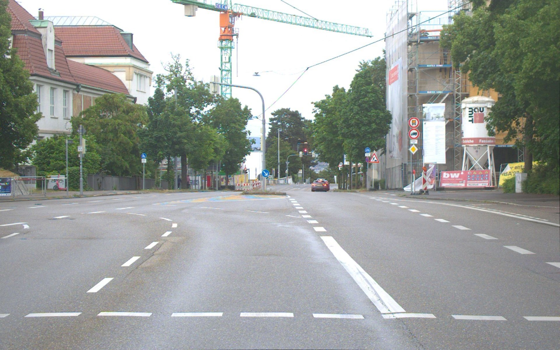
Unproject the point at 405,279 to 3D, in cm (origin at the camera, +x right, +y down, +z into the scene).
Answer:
(167, 141, 1312)

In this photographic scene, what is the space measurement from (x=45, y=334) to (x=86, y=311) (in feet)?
4.49

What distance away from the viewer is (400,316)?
10.0 m

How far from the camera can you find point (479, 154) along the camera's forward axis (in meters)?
71.1

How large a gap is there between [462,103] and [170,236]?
56572 millimetres

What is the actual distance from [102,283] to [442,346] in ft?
18.5

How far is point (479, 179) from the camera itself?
229 ft

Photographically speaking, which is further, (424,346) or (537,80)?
(537,80)

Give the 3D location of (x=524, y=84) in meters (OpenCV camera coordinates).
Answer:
(9.72, -3.42, 39.45)

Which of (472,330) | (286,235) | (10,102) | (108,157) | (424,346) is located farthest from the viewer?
(108,157)

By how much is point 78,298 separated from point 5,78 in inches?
1923

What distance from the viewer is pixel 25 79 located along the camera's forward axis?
2398 inches

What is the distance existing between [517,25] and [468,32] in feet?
43.0

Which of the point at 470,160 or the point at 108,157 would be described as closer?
the point at 108,157

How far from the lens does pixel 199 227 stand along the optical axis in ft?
77.3

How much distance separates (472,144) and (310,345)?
64.4 m

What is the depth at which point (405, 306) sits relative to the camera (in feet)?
34.9

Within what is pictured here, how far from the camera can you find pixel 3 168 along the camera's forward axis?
54.7 metres

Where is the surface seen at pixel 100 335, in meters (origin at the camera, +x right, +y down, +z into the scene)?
(-1.54, 1.42, 8.70)

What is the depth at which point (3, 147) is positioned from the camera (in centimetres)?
6246

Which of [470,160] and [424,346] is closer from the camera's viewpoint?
[424,346]

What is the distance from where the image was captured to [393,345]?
8.32 meters

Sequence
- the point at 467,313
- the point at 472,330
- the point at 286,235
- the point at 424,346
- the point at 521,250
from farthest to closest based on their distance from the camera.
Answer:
1. the point at 286,235
2. the point at 521,250
3. the point at 467,313
4. the point at 472,330
5. the point at 424,346
